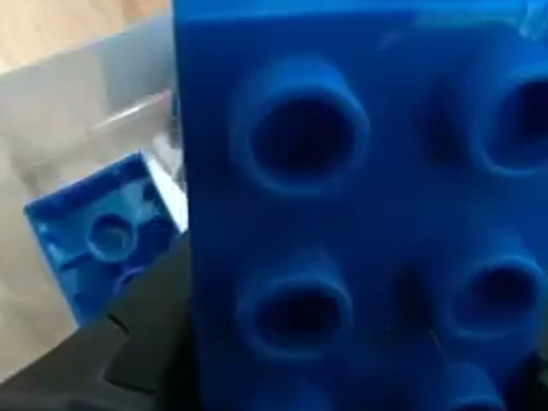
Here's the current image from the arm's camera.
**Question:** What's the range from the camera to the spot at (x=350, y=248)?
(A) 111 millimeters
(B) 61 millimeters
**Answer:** B

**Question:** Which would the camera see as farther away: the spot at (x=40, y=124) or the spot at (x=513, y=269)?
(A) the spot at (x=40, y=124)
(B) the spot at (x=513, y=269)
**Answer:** A

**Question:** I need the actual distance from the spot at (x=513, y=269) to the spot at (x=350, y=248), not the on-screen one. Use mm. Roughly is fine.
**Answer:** 15 millimeters

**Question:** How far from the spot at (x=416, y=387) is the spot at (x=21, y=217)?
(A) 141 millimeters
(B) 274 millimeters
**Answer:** A

